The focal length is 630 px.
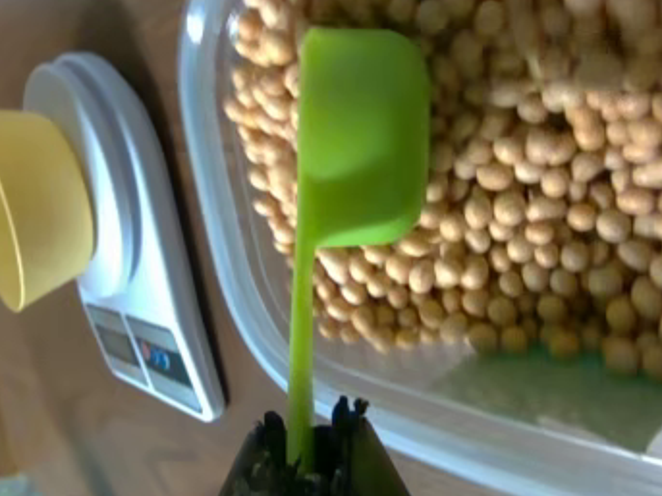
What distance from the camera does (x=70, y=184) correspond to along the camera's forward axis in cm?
32.5

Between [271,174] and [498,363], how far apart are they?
2.91 inches

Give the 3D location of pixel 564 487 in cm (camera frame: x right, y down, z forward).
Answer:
(4.0, 4.1, 11.0)

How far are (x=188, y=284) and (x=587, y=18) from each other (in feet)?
0.874

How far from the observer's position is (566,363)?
137mm

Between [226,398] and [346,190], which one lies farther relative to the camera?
[226,398]

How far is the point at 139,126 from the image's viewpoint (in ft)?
1.054

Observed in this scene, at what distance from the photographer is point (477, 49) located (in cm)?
12.4

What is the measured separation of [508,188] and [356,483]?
8.3 cm

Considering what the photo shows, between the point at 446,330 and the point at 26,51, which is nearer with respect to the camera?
the point at 446,330

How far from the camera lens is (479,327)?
147 mm

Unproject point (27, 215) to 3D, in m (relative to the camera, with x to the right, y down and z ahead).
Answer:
(-0.152, -0.016, 0.304)

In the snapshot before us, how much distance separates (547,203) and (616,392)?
0.128 ft

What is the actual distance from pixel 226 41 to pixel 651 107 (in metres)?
0.098

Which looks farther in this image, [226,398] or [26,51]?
[26,51]

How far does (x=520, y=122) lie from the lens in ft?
0.419

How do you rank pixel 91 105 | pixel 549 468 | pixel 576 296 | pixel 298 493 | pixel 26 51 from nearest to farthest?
pixel 298 493, pixel 549 468, pixel 576 296, pixel 91 105, pixel 26 51

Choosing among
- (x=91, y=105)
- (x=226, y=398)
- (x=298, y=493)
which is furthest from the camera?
(x=226, y=398)

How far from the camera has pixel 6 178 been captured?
29.7 cm

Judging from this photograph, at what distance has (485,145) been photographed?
0.131 metres

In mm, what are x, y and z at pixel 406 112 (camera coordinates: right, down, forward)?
(14, -25, 119)

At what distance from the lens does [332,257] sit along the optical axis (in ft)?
0.533

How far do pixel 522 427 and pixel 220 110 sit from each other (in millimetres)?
107
